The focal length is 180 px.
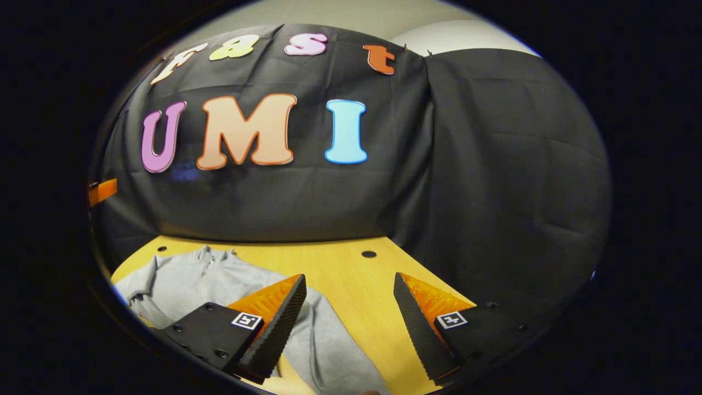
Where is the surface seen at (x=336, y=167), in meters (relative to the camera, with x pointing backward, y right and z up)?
(-0.634, -0.056, 0.146)

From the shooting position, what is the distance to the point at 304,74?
1.723 feet

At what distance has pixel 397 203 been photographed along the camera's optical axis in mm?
742

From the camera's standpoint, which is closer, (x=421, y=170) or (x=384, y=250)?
(x=384, y=250)

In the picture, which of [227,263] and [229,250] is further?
[229,250]

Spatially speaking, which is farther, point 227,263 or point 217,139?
point 217,139

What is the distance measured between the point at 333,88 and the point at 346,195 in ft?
1.704

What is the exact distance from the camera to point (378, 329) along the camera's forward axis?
0.255 m

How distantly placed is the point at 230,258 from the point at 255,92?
67.3 centimetres

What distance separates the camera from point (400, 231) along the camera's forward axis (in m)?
0.765

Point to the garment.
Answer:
(186, 280)

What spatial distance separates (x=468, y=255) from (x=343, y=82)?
1.031 metres

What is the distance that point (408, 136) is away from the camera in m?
0.722

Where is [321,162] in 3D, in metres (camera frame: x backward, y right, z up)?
(-0.615, -0.109, 0.162)

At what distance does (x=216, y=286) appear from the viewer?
0.958ft

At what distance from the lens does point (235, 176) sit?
0.526m

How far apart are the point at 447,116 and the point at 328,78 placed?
0.591 m

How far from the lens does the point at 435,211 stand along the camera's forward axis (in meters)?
0.783
